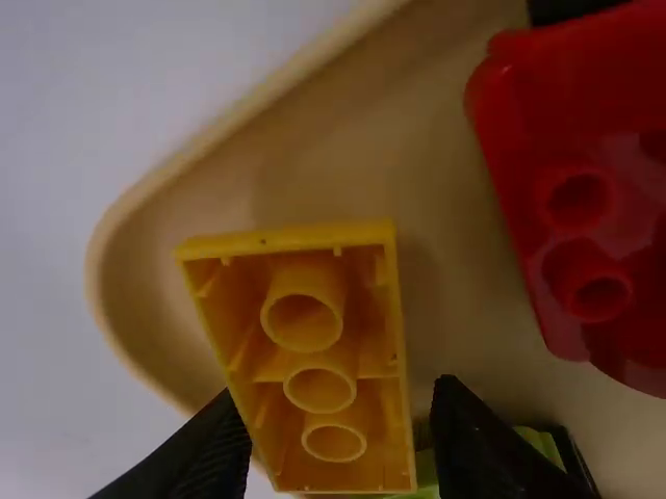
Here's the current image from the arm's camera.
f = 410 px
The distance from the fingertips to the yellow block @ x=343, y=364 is 31 millimeters.
